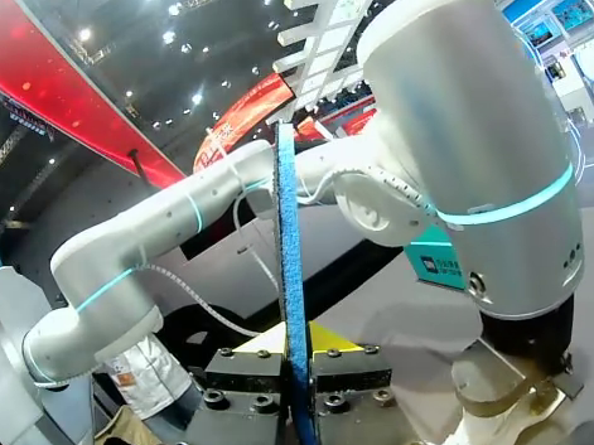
<question>Where along the depth axis is the spot at pixel (133, 149), counting from the camera? Measure in m. Digits only.</question>
<answer>5.78</answer>
<question>Could you estimate how far the spot at pixel (178, 266) is from the camera? Measure in m. Digits only.</question>
<answer>2.53</answer>
<question>What's the z-distance of the spot at pixel (107, 82) from the camera? Measure in m. Digits only.</question>
<answer>4.14</answer>
<question>how about the spot at pixel (433, 140), is it farther than 0.3 m from the camera
Yes or no?</question>
<answer>no</answer>
